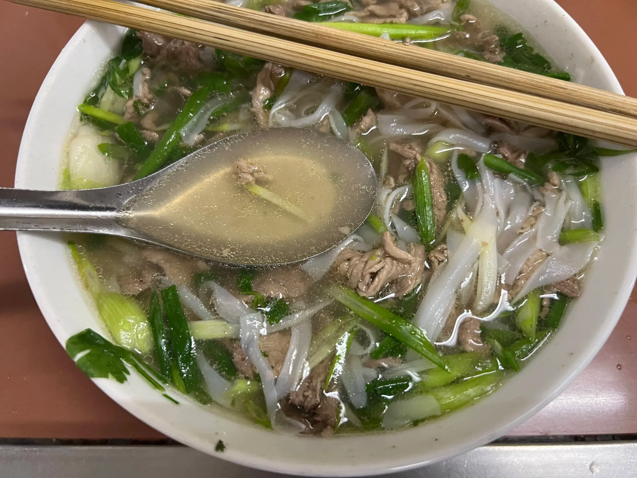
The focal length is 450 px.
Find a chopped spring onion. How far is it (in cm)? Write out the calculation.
Location: (393, 31)
Opposite edges: (323, 24), (448, 33)
Size in the image = sqrt((448 - 323)^2 + (33 - 24)^2) = 125 px
Actual size ≈ 4.7 cm
Distance = focal length * actual size / size in the image = 450 * 4.7 / 125 = 16.9 cm
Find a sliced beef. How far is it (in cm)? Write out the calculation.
Location: (383, 268)
Opposite edges: (337, 270), (423, 264)
Size in the image = sqrt((423 - 337)^2 + (270 - 264)^2) = 86 px
Actual size ≈ 2.7 cm
Distance = focal length * actual size / size in the image = 450 * 2.7 / 86 = 14.1 cm
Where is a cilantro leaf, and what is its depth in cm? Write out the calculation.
Location: (107, 358)
Opposite edges: (66, 342), (164, 389)
Size in the image = sqrt((164 - 66)^2 + (389 - 342)^2) = 109 px
Actual size ≈ 3.0 cm
Distance = focal length * actual size / size in the image = 450 * 3.0 / 109 = 12.4 cm
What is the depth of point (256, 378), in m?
0.138
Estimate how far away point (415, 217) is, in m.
0.152
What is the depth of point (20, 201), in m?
0.119
